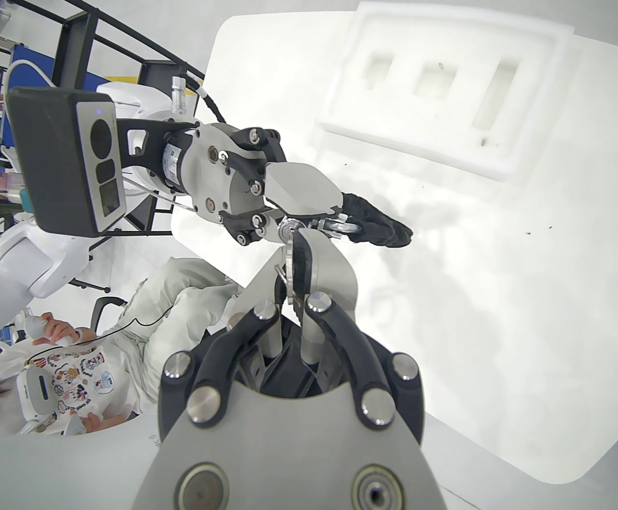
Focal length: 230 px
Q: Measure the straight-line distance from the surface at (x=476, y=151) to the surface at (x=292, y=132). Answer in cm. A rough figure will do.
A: Straight line: 32 centimetres.
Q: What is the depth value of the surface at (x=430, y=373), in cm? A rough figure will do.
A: I'd estimate 37 centimetres.
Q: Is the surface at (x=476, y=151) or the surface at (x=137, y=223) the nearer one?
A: Pretty sure it's the surface at (x=476, y=151).
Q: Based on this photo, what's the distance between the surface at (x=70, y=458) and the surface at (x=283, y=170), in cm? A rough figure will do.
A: ~43 centimetres
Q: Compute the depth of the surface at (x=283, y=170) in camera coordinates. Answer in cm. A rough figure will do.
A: The camera is 14 centimetres from the surface at (x=283, y=170).
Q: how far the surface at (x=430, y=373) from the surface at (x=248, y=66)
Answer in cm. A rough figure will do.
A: I'd say 72 centimetres.
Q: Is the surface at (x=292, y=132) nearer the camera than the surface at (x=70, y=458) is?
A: no
